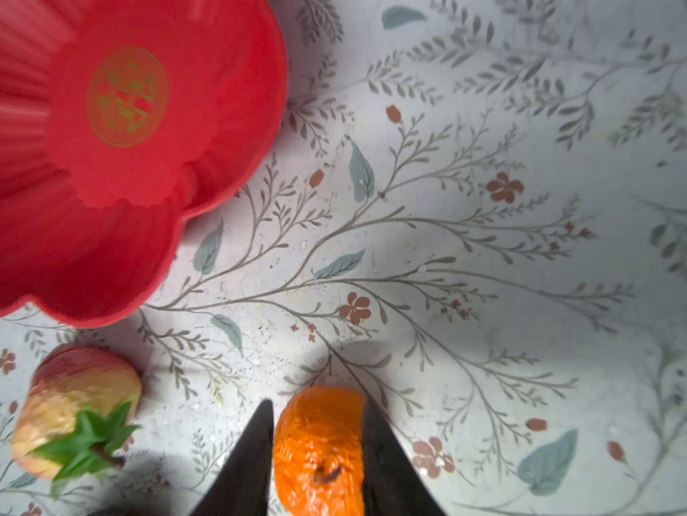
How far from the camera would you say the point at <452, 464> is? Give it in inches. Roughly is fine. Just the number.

6

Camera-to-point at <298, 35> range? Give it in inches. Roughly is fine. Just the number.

6

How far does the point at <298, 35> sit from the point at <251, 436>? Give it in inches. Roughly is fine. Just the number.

7

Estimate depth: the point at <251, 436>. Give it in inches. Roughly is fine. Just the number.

3

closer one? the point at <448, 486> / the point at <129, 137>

point at <448, 486>

